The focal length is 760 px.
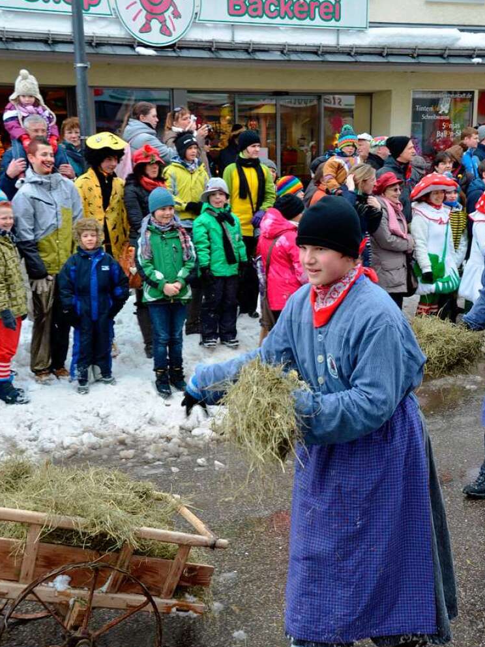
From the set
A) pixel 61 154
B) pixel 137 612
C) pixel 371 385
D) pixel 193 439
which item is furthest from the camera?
pixel 61 154

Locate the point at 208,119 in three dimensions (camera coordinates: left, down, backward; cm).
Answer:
(60, -364, -1367)

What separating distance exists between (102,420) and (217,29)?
7.82 meters

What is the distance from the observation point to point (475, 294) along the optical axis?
8.25m

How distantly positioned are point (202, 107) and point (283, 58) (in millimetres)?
1910

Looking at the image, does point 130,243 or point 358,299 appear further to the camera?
point 130,243

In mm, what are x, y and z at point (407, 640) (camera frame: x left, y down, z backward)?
(-647, 1244, -3007)

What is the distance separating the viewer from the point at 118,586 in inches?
128

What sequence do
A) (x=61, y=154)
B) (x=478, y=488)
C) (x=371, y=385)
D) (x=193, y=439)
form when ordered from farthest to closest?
(x=61, y=154)
(x=193, y=439)
(x=478, y=488)
(x=371, y=385)

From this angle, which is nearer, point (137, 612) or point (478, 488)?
point (137, 612)

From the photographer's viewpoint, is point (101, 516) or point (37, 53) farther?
point (37, 53)

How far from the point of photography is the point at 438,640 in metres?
3.03

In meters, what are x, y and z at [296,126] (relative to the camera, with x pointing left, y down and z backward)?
(-1.05, -3.78, -14.70)

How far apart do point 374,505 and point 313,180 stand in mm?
6294

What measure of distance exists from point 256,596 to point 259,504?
1.05m

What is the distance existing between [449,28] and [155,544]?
546 inches

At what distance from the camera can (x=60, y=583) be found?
3191 mm

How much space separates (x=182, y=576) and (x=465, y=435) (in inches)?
138

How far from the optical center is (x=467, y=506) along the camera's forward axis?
4.96 m

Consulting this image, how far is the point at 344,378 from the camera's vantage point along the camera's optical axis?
2.91 meters

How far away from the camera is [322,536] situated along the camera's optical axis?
9.56 feet

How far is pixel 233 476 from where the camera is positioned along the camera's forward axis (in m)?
5.48

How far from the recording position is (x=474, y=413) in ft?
22.1
